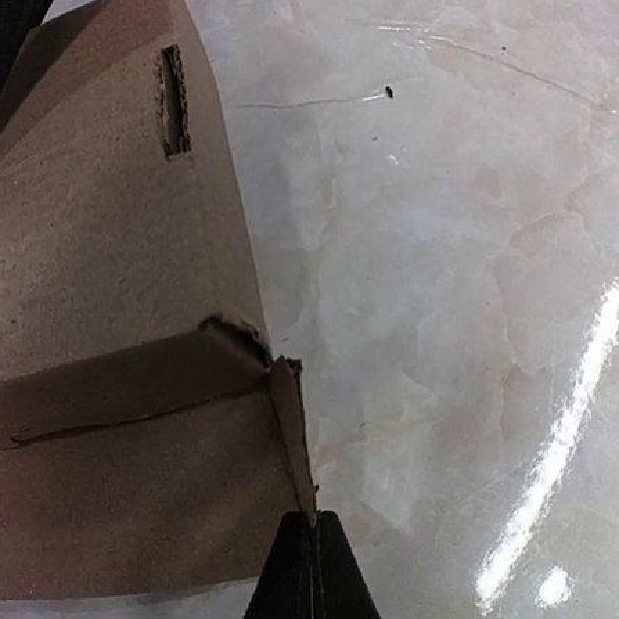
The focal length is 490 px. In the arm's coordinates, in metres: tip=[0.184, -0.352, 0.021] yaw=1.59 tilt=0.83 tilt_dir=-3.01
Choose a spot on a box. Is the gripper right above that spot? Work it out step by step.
Box: at (81, 417)
Going straight down, the gripper lands at: (314, 522)
Gap right in the image ≈ -0.052 m
Gap up in the image ≈ 0.023 m
Image right, in the arm's axes = (cos(yaw), sin(yaw)) = (cos(1.59), sin(1.59)) = (-0.019, 1.000)
Image up, in the arm's axes = (-sin(yaw), cos(yaw)) = (-1.000, -0.019)
Move = gap right · image right + gap up · image up = -0.052 · (-0.019, 1.000) + 0.023 · (-1.000, -0.019) = (-0.022, -0.052) m
New position = tip + move = (0.184, -0.352) + (-0.022, -0.052) = (0.162, -0.404) m
Length of the move = √((-0.022)² + (-0.052)²) = 0.056 m
Lined up (within 0.02 m)? 0.056 ≥ 0.02, so no
